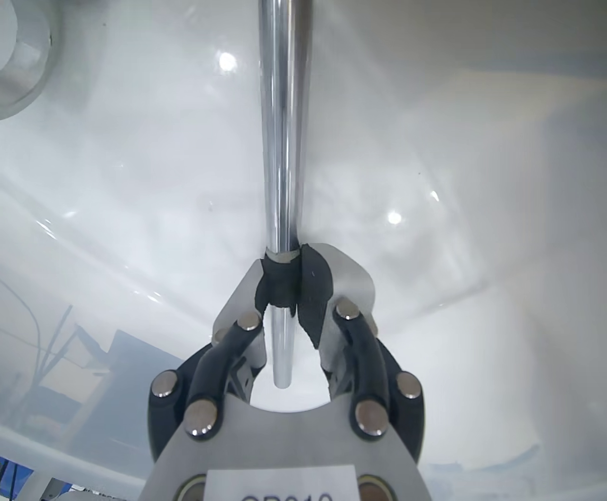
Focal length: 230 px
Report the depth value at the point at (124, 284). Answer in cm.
That's 13.5cm.
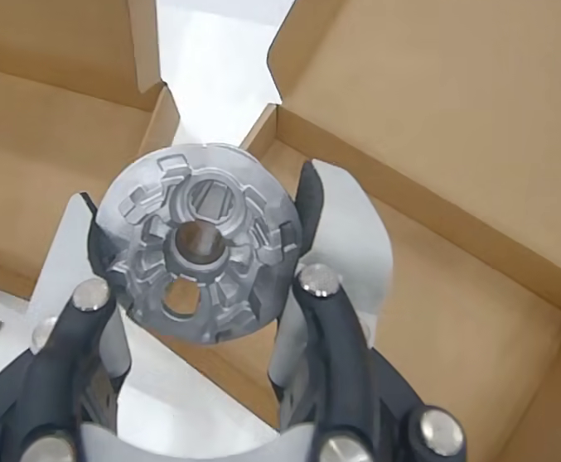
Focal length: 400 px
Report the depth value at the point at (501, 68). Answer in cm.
That's 28.0cm.
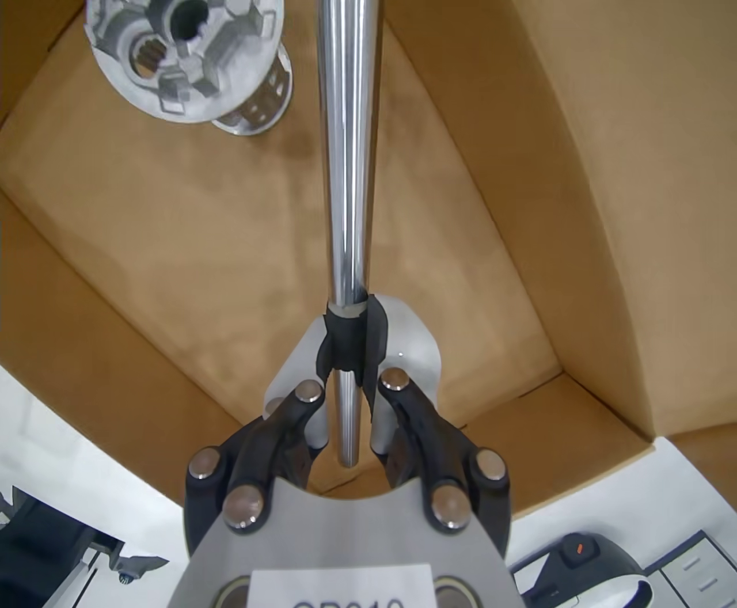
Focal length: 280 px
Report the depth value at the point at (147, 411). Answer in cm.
That's 14.9cm.
